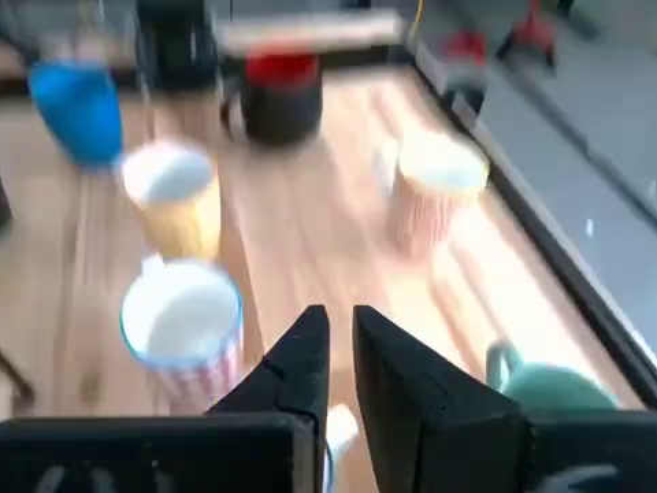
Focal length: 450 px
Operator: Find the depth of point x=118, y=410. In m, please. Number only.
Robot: 0.36
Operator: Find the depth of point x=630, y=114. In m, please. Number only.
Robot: 2.29
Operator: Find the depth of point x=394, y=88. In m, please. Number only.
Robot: 0.70
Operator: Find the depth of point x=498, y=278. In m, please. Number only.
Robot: 0.49
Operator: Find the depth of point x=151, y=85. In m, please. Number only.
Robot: 0.64
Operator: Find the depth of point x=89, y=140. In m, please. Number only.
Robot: 0.49
